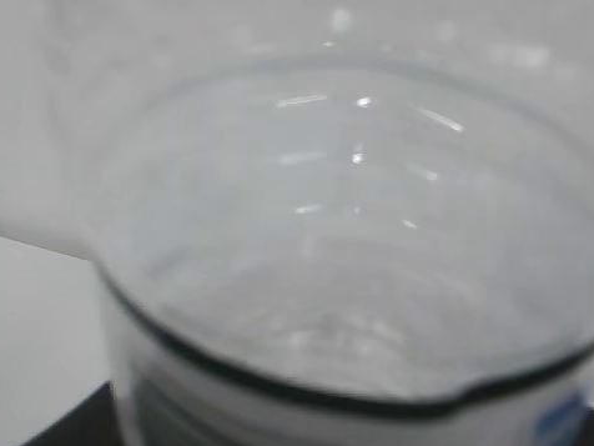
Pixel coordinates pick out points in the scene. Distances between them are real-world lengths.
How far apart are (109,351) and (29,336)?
0.06 metres

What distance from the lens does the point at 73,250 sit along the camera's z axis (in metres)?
0.49

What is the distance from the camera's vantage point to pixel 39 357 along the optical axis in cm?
39.1

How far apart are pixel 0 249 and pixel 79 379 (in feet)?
0.51

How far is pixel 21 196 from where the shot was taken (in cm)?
47.9

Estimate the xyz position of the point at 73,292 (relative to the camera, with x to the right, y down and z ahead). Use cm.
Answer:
(-15.7, 4.9, 44.4)

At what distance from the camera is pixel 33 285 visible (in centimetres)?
44.7

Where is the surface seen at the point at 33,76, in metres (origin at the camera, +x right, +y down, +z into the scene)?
(-0.172, -0.096, 0.413)

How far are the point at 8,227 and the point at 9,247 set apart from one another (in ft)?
0.09

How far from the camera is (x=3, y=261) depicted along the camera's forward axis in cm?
46.7

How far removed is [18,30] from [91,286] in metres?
0.18

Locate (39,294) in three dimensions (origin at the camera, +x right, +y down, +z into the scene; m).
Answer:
(-0.179, 0.049, 0.440)

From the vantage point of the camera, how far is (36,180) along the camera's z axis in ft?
1.53

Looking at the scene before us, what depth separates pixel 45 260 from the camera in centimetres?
47.2

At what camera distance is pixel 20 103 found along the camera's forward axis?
42.9cm

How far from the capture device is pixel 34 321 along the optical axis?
0.42 metres
